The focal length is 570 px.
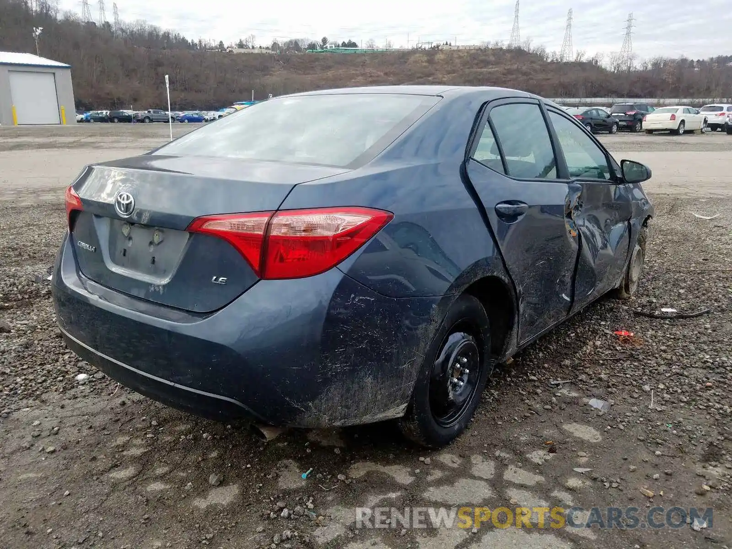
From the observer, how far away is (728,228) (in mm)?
7672

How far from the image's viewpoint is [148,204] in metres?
2.13

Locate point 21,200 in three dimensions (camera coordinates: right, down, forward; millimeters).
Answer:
(-5679, -1225, 9383)

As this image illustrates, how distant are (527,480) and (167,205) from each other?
1856mm

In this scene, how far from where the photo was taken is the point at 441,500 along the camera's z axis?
7.61 feet

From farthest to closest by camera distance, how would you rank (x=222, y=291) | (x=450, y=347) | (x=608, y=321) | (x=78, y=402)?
(x=608, y=321) → (x=78, y=402) → (x=450, y=347) → (x=222, y=291)

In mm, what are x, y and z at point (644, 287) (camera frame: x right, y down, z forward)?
(2538, 115, 5191)

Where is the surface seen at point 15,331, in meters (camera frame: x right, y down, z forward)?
(-2.42, 0.39, 3.93)

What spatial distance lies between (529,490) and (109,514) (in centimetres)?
169

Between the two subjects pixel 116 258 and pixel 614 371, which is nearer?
pixel 116 258

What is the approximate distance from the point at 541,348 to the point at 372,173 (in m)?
2.23

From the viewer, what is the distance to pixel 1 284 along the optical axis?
16.0ft

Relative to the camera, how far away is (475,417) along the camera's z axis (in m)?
2.97

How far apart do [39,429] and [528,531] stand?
7.63ft

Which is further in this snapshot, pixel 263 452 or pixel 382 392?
pixel 263 452

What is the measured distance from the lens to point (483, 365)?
2.85 metres

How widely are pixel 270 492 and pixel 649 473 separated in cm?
164

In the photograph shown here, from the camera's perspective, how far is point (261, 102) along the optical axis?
11.1 ft

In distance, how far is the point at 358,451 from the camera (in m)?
2.65

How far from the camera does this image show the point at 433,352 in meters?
2.34

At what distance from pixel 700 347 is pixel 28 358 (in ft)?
14.3

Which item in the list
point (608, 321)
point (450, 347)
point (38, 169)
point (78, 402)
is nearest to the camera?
point (450, 347)
